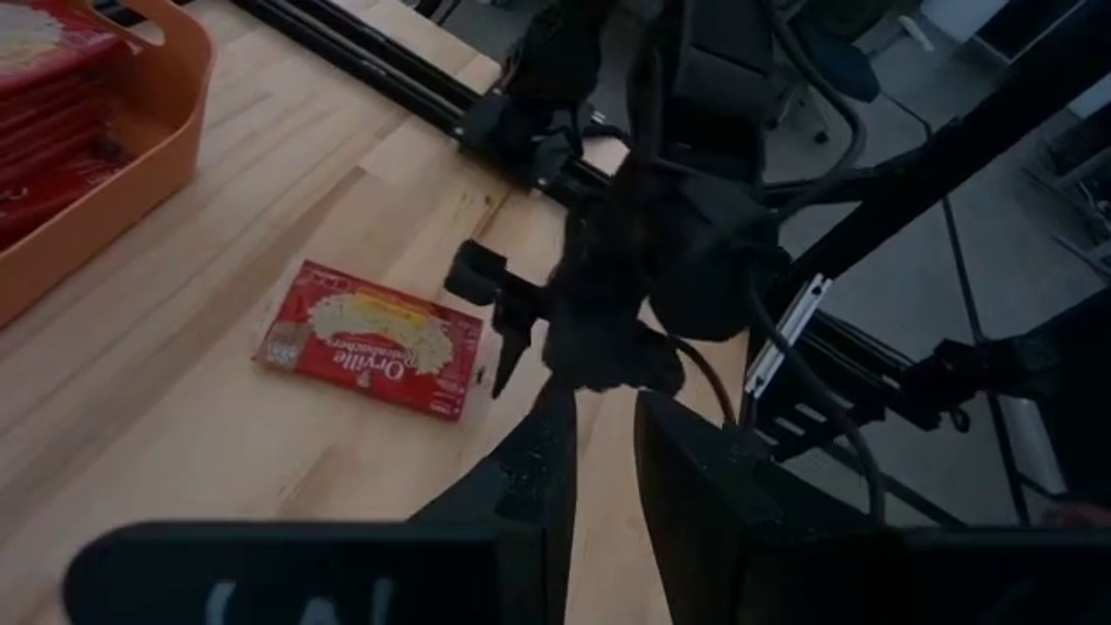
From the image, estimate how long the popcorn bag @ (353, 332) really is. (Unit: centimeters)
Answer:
18.2 cm.
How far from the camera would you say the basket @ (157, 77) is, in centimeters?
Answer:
44.8 cm.
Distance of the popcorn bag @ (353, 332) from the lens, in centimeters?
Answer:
46.3 cm.
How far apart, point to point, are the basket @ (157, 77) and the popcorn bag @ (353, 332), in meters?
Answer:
0.258 m.
